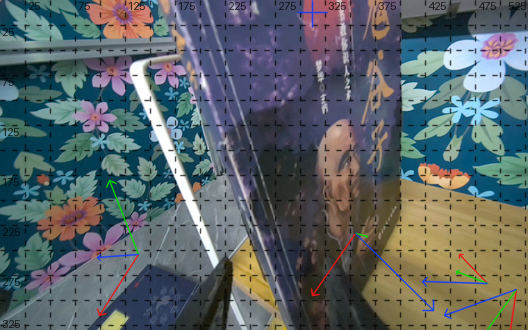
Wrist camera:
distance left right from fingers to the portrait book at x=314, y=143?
It's 2.0 cm to the right.

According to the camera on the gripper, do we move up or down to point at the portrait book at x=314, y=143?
Head up to aim at the portrait book at x=314, y=143.

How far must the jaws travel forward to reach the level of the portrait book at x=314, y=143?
2.1 cm.

